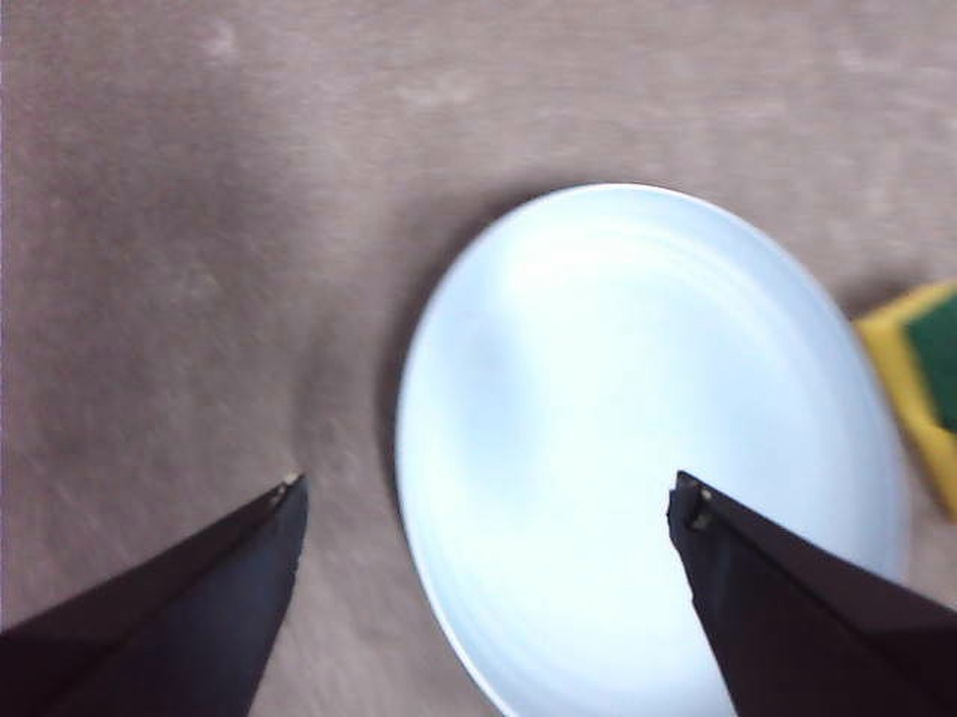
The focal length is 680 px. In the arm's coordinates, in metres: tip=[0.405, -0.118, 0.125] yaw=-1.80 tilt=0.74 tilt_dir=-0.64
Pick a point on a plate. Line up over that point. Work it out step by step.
Plate: pixel (622, 336)
Spot straight below the gripper: (380, 547)
Offset right in the image ≈ 0.091 m
Offset up in the image ≈ 0.081 m
Image right, in the arm's axes = (cos(yaw), sin(yaw)) = (cos(-1.80), sin(-1.80)) = (-0.227, -0.974)
Image up, in the arm's axes = (-sin(yaw), cos(yaw)) = (0.974, -0.227)
Move = offset right × image right + offset up × image up = 0.091 × (-0.227, -0.974) + 0.081 × (0.974, -0.227) = (0.058, -0.107) m
Target = tip + move = (0.405, -0.118) + (0.058, -0.107) = (0.463, -0.225) m
Distance to move = √(0.058² + (-0.107)²) = 0.122 m
Lined up to begin with (within 0.02 m)? 0.122 ≥ 0.02, so no
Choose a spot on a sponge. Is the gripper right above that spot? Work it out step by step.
Sponge: pixel (908, 336)
Spot straight below the gripper: (380, 547)
Offset right in the image ≈ 0.222 m
Offset up in the image ≈ 0.090 m
Image right, in the arm's axes = (cos(yaw), sin(yaw)) = (cos(-1.80), sin(-1.80)) = (-0.227, -0.974)
Image up, in the arm's axes = (-sin(yaw), cos(yaw)) = (0.974, -0.227)
Move = offset right × image right + offset up × image up = 0.222 × (-0.227, -0.974) + 0.090 × (0.974, -0.227) = (0.037, -0.237) m
Target = tip + move = (0.405, -0.118) + (0.037, -0.237) = (0.442, -0.355) m
Distance to move = √(0.037² + (-0.237)²) = 0.240 m
Lined up (within 0.02 m)? 0.240 ≥ 0.02, so no
